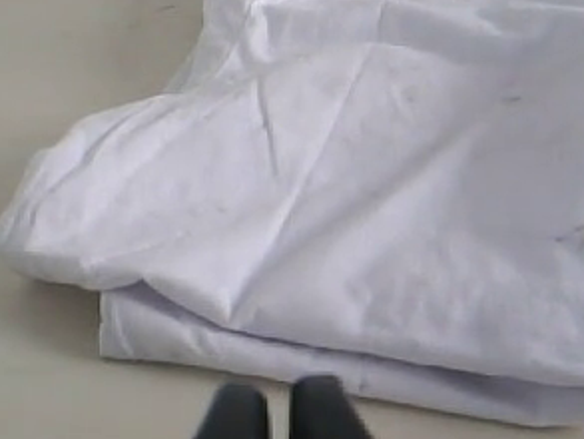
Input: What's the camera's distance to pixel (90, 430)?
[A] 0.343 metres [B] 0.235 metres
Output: [A]
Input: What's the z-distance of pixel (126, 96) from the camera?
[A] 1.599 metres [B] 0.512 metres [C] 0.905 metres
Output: [B]
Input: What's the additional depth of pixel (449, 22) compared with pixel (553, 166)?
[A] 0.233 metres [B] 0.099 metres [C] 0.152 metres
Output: [B]
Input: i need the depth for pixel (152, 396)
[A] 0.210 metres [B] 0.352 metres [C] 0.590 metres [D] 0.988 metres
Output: [B]
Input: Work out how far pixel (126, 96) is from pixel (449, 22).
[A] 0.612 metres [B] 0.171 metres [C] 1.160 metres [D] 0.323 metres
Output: [B]
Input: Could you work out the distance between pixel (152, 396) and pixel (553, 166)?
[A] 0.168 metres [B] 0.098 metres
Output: [A]
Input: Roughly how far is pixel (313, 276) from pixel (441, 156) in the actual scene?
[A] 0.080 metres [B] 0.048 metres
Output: [A]
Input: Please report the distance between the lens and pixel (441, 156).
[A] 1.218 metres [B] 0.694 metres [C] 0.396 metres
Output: [C]
